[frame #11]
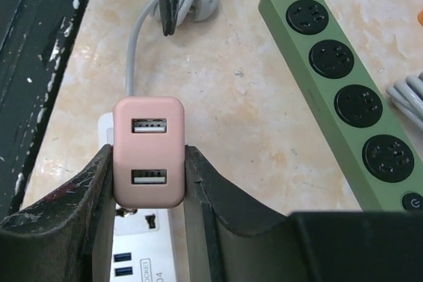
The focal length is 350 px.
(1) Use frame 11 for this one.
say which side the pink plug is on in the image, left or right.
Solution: left
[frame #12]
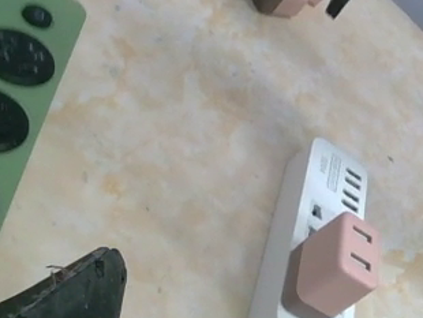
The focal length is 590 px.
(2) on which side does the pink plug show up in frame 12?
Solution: right
